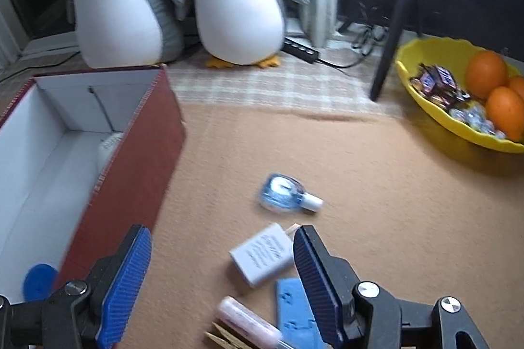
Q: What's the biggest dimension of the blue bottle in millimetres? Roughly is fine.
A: 58
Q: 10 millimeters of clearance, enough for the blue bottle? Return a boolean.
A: False
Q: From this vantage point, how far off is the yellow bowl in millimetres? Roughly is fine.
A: 336
